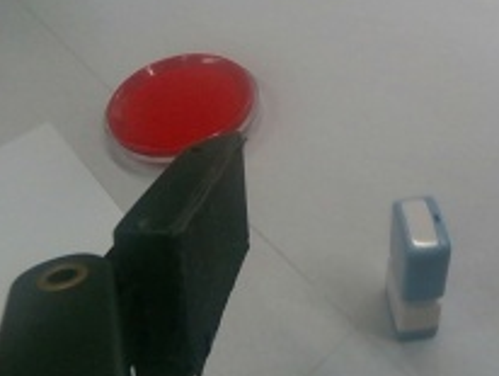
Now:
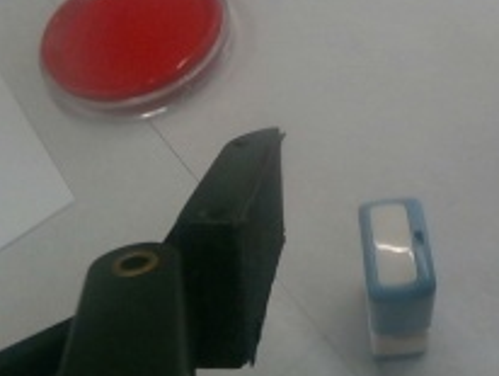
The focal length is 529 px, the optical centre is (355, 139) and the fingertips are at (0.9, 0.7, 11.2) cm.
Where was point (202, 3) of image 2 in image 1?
[238, 82]
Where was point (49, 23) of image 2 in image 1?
[113, 98]
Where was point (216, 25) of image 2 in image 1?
[250, 99]
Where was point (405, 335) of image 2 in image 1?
[425, 301]
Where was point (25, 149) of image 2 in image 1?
[92, 197]
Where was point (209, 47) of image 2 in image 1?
[247, 115]
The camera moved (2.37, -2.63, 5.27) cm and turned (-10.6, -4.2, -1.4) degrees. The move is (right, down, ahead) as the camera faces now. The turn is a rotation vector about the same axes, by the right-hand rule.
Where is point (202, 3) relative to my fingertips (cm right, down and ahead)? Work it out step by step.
Same point in image 1: (238, 82)
Lens distortion: small
Without the rotation = (238, 82) rotated by (10.6, 4.2, 1.4) degrees = (277, -21)
Shift in x = 277 - 202 = 75 px
Pixels from centre = 277 - 355 = -78 px
Depth = (focal length · move right - pixels from centre · move ahead) / shift = (529 · 2.37 - (-78) · 5.27) / 75 = (1253.73 - (-411.06)) / 75 = 1664.79 / 75 = 22.2 cm
Right of the camera = (x - centre x) · depth / focal length = (202 - 355) · 22.2 / 529 = -6.4 cm
Down from the camera = (y - centre y) · depth / focal length = (3 - 139) · 22.2 / 529 = -5.7 cm
From the fingertips = (right, down, depth) - fingertips = (-6.4, -5.7, 22.2) - (0.9, 0.7, 11.2) = (-7.3, -6.4, 11.0) cm
Between the fingers? no
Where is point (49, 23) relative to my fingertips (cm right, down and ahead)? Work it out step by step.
Same point in image 1: (113, 98)
Lens distortion: small
Without the rotation = (113, 98) rotated by (10.6, 4.2, 1.4) degrees = (154, -6)
Shift in x = 154 - 49 = 105 px
Pixels from centre = 154 - 355 = -201 px
Depth = (focal length · move right - pixels from centre · move ahead) / shift = (529 · 2.37 - (-201) · 5.27) / 105 = (1253.73 - (-1059.27)) / 105 = 2313 / 105 = 22.0 cm
Right of the camera = (x - centre x) · depth / focal length = (49 - 355) · 22.0 / 529 = -12.7 cm
Down from the camera = (y - centre y) · depth / focal length = (23 - 139) · 22.0 / 529 = -4.8 cm
From the fingertips = (right, down, depth) - fingertips = (-12.7, -4.8, 22.0) - (0.9, 0.7, 11.2) = (-13.6, -5.5, 10.8) cm
Between the fingers? no
